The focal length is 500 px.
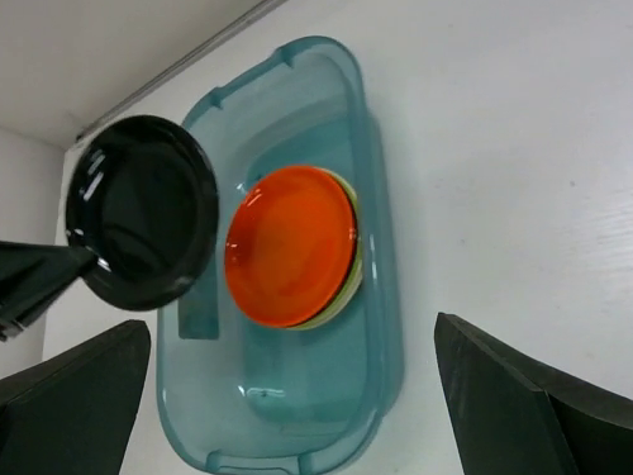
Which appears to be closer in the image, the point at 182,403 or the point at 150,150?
the point at 150,150

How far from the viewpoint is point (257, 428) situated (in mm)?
480

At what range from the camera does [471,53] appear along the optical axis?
17.01 inches

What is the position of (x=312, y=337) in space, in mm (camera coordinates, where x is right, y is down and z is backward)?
(-4, 94, -465)

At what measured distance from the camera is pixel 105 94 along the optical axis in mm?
822

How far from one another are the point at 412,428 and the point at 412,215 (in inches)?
6.84

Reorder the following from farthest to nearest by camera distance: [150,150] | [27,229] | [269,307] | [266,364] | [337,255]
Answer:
[27,229] → [266,364] → [269,307] → [337,255] → [150,150]

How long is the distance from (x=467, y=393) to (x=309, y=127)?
441 millimetres

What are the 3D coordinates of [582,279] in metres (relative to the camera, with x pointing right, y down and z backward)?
(0.179, 0.028, -0.336)

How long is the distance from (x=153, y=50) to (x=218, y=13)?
12.4 cm

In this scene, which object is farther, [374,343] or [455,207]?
[455,207]

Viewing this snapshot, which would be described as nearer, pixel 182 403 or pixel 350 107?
pixel 350 107

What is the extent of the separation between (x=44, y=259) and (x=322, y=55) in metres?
0.281

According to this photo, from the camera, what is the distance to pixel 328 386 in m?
0.441

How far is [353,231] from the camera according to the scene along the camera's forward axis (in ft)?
1.343

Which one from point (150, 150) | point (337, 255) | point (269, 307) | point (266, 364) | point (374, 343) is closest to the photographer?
point (374, 343)

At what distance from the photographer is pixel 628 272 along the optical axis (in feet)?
1.052

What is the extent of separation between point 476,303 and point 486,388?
0.285 meters

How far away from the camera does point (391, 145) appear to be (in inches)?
18.17

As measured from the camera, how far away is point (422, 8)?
477 mm

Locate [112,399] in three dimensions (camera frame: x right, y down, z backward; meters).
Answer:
(-0.050, 0.039, -0.118)

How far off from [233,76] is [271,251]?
0.942ft

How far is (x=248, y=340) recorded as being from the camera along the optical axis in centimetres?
51.5
